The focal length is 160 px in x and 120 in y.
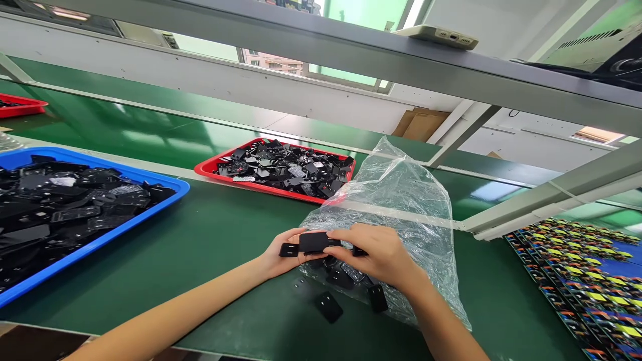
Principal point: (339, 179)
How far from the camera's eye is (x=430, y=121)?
180.8 cm

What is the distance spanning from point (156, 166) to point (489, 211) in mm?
994

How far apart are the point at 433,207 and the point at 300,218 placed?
448 mm

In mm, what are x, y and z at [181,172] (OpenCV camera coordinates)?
(-443, -27, 456)

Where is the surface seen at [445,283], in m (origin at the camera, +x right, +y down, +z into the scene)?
(0.205, 0.267, 0.315)

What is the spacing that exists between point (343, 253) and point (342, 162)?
1.633ft

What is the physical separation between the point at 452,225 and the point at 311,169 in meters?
0.500

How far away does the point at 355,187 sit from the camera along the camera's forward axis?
0.477 meters

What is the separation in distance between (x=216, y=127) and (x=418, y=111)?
9.632 ft

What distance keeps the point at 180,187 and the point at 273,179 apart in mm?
213

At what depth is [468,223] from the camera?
1.693ft

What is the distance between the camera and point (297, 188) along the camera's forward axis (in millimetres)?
450

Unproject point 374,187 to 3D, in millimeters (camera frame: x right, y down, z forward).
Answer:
(97, 29, 453)

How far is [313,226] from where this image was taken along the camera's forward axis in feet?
1.191

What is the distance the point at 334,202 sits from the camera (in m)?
0.447

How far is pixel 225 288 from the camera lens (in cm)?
25.7

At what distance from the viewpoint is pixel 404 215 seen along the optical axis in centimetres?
49.5

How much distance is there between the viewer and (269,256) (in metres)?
0.284
